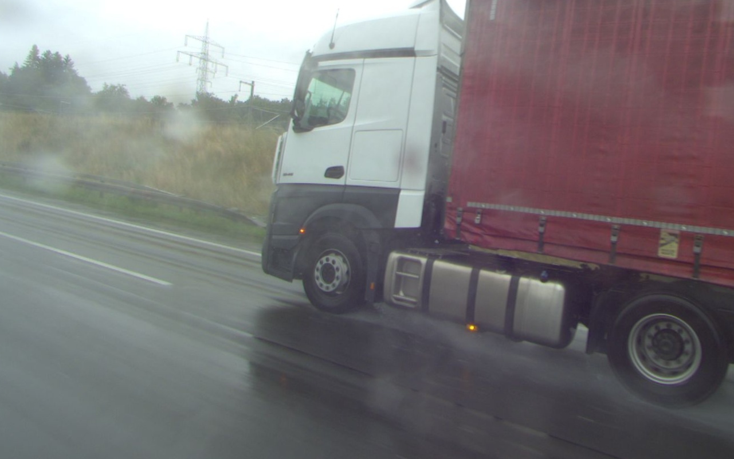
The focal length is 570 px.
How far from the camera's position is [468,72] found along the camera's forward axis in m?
6.08

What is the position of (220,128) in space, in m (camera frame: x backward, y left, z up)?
(-32.23, 8.07, 5.42)

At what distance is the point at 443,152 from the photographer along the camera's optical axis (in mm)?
6204

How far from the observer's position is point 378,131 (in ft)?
22.2

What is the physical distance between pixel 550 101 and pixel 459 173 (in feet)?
3.97

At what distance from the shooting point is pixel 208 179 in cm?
2510

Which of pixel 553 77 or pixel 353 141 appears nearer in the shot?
pixel 553 77

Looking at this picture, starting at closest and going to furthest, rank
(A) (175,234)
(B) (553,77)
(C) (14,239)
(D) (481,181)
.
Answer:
(B) (553,77)
(D) (481,181)
(C) (14,239)
(A) (175,234)

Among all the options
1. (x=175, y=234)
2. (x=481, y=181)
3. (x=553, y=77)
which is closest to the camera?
(x=553, y=77)

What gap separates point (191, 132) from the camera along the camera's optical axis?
1247 inches

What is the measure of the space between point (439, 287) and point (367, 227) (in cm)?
117

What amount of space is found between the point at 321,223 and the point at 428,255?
1.58 m

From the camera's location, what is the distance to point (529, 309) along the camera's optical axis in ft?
17.9

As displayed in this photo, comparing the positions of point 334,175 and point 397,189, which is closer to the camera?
point 397,189

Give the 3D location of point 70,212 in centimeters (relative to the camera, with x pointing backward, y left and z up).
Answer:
(-1664, 824, 48)

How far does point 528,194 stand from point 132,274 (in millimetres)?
5561

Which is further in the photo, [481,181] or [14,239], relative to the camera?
[14,239]

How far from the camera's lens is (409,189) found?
21.1ft

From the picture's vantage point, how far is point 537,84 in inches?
216

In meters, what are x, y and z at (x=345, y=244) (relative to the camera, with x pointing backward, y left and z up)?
(-6.93, 0.24, -0.18)

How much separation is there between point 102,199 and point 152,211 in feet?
12.8

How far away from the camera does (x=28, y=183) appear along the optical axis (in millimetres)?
24977

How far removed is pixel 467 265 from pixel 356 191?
5.52 ft
